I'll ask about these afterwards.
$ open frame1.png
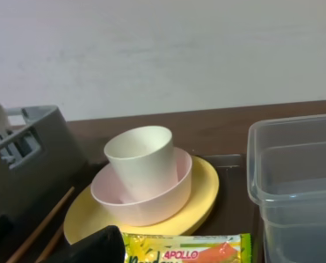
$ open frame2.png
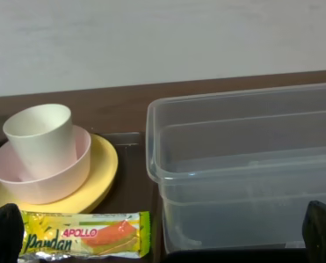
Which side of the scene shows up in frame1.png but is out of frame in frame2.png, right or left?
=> left
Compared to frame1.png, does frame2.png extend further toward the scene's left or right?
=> right
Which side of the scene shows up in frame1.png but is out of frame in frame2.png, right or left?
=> left
